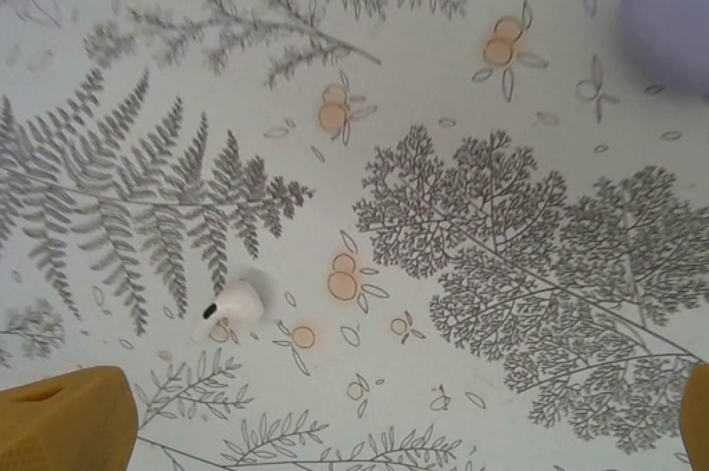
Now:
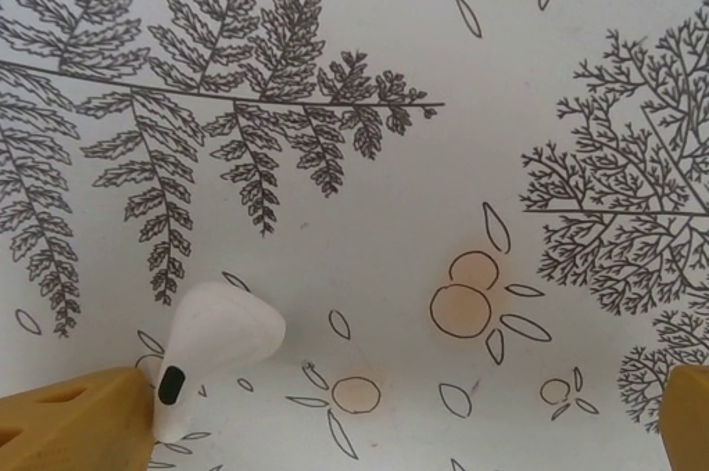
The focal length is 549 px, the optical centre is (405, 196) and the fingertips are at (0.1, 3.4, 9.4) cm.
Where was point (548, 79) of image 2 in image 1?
[355, 172]
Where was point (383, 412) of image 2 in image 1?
[317, 346]
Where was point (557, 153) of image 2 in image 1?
[366, 202]
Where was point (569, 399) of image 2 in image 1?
[407, 330]
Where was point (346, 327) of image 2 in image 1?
[293, 300]
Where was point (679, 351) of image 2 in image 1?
[457, 295]
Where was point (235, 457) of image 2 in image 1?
[254, 379]
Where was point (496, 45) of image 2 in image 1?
[330, 163]
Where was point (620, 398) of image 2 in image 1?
[434, 327]
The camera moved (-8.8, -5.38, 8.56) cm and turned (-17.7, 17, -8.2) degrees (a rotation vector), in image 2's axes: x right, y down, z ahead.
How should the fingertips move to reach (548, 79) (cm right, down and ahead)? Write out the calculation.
Same point in image 1: (355, 172)
Lens distortion: small
Corrected for the turn = (355, 172) rotated by (17.7, -17, 8.2) degrees = (188, -37)
Parallax in x = 188 - 548 = -360 px
Pixels from centre = 188 - 405 = -217 px
Depth = (focal length × move right - pixels from centre × move ahead) / parallax = (549 × (-8.8) - (-217) × 8.56) / (-360) = (-4831.2 - (-1857.52)) / (-360) = -2973.68 / (-360) = 8.3 cm
Right of the camera = (x - centre x) × depth / focal length = (548 - 405) × 8.3 / 549 = 2.2 cm
Down from the camera = (y - centre y) × depth / focal length = (79 - 196) × 8.3 / 549 = -1.8 cm
From the fingertips = (right, down, depth) - fingertips = (2.2, -1.8, 8.3) - (0.1, 3.4, 9.4) = (2.1, -5.2, -1.1) cm
Between the fingers? no
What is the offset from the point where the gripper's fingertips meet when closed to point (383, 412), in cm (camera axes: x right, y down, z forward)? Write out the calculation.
Same point in image 1: (317, 346)
Lens distortion: small
Corrected for the turn = (317, 346) rotated by (17.7, -17, 8.2) degrees = (131, 151)
Parallax in y = 151 - 412 = -261 px
Pixels from centre = 151 - 196 = -45 px
Depth = (focal length × move down - pixels from centre × move ahead) / parallax = (549 × (-5.38) - (-45) × 8.56) / (-261) = (-2953.62 - (-385.2)) / (-261) = -2568.42 / (-261) = 9.8 cm
Right of the camera = (x - centre x) × depth / focal length = (383 - 405) × 9.8 / 549 = -0.4 cm
Down from the camera = (y - centre y) × depth / focal length = (412 - 196) × 9.8 / 549 = 3.9 cm
From the fingertips = (right, down, depth) - fingertips = (-0.4, 3.9, 9.8) - (0.1, 3.4, 9.4) = (-0.5, 0.5, 0.4) cm
Between the fingers? yes
